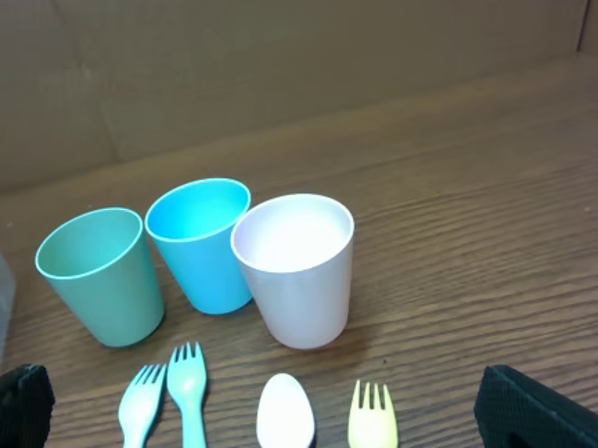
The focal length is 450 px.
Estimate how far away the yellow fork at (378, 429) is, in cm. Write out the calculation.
True span ≈ 2.5 cm
Endpoints: (348, 429), (396, 429)
Span in pixels = 396 - 348 = 48 px
Depth = focal length · true span / span in pixels = 450 · 2.5 / 48 = 23.4 cm
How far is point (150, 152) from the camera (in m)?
0.614
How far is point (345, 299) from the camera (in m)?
0.285
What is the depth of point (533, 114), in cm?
51.4
